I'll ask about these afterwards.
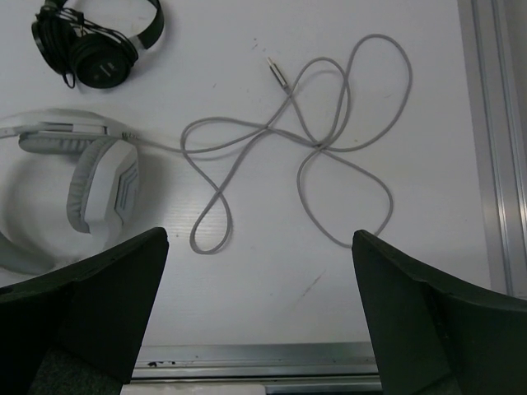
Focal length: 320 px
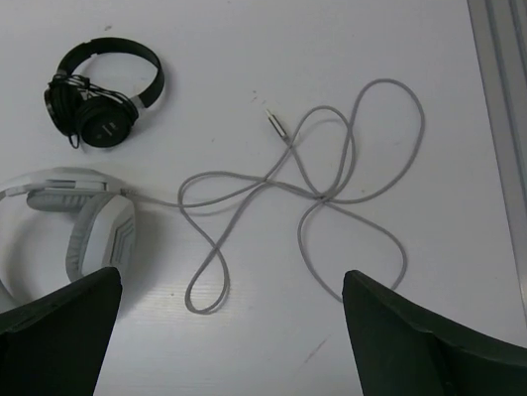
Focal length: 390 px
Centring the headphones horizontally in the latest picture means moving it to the right.
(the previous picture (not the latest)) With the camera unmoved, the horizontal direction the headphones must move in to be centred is right.
